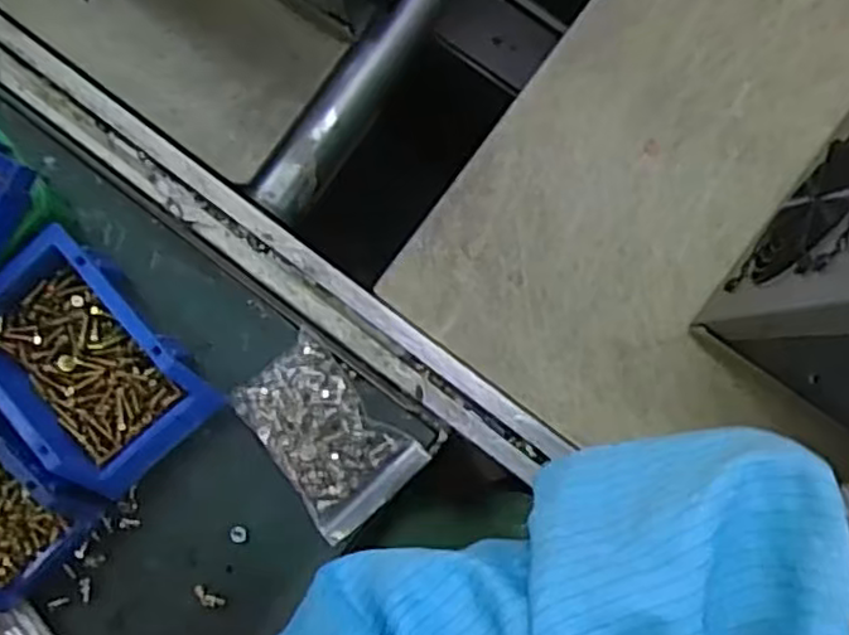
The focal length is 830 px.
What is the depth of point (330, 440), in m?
0.560
